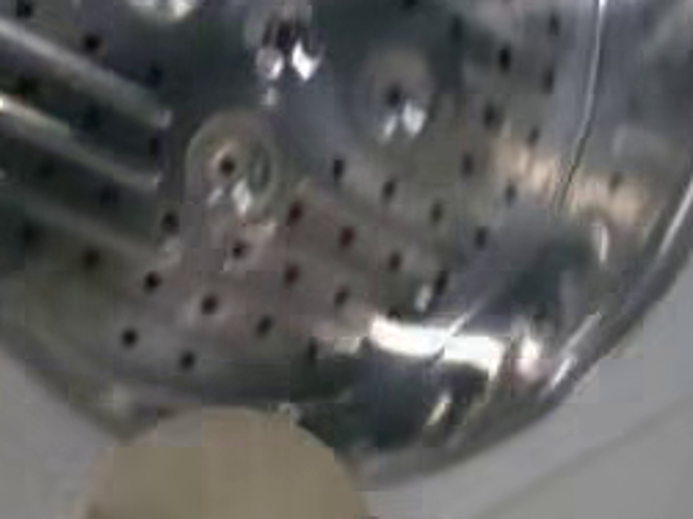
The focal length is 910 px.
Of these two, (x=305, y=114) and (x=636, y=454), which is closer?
(x=305, y=114)

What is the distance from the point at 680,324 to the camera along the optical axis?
66.4 centimetres

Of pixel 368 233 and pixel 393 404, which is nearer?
pixel 393 404

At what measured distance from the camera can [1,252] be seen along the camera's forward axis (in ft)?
1.015

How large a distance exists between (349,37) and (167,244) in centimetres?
10.6

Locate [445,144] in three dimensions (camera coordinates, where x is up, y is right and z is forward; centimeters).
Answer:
(4.6, 3.9, 38.8)

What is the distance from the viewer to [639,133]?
14.96 inches

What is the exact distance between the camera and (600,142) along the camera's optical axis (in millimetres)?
402

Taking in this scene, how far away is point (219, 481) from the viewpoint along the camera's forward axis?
22.4cm

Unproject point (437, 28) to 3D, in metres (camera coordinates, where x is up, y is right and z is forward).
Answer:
(0.090, 0.034, 0.381)

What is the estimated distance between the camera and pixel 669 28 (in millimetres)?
374

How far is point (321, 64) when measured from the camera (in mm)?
359

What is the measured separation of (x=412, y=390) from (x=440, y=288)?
6.2 centimetres

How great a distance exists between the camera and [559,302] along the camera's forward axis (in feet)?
1.167

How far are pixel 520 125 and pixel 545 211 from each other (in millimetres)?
37

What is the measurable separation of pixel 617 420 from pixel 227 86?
1.381 ft

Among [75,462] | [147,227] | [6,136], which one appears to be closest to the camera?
[6,136]

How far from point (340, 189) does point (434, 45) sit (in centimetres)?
6.8

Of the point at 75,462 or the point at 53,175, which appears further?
the point at 75,462

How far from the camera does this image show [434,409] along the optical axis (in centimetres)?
32.7

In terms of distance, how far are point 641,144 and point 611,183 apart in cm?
1.8

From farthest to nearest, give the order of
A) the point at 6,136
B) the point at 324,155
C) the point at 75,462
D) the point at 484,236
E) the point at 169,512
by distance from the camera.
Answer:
the point at 75,462 > the point at 484,236 > the point at 324,155 > the point at 6,136 > the point at 169,512

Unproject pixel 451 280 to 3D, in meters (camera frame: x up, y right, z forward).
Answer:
(-0.010, 0.042, 0.392)
